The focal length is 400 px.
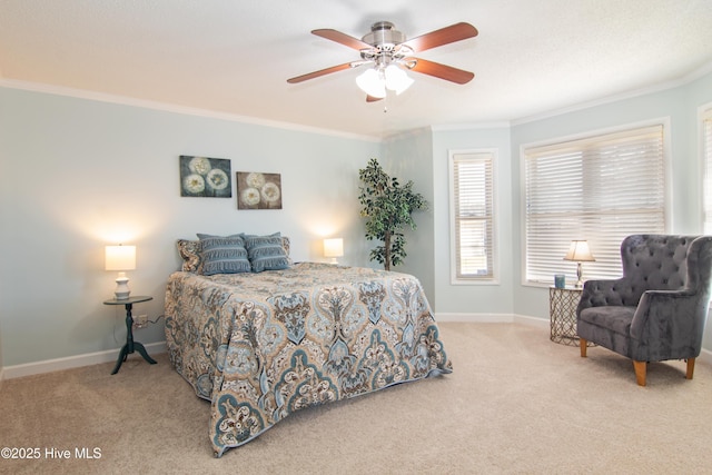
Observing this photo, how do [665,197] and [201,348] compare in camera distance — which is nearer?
[201,348]

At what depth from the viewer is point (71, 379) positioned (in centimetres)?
322

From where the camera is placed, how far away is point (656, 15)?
2422 mm

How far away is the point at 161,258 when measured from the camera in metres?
3.96

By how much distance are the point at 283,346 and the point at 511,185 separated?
3617 mm

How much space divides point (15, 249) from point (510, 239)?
4988mm

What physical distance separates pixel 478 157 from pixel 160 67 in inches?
141

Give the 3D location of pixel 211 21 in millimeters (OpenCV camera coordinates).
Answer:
(-885, -1325, 2430)

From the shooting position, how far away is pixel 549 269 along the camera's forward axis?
4.57m

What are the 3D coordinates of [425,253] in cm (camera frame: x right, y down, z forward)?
(91, 20, 515)

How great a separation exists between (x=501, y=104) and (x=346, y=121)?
5.76 feet

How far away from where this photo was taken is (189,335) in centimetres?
304

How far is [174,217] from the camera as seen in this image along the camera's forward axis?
4031 mm

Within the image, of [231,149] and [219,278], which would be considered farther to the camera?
[231,149]

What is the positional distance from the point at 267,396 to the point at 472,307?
3.30 meters

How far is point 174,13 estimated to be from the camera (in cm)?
234

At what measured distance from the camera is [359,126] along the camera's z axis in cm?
501

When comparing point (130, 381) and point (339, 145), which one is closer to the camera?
point (130, 381)

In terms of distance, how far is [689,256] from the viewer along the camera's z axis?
2965 mm

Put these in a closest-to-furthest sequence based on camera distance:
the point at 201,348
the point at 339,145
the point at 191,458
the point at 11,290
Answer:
the point at 191,458, the point at 201,348, the point at 11,290, the point at 339,145

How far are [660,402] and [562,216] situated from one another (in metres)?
2.27

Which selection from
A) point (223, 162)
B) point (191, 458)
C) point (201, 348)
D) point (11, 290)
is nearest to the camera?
point (191, 458)

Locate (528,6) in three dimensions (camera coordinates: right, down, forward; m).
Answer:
(1.01, -1.35, 2.32)
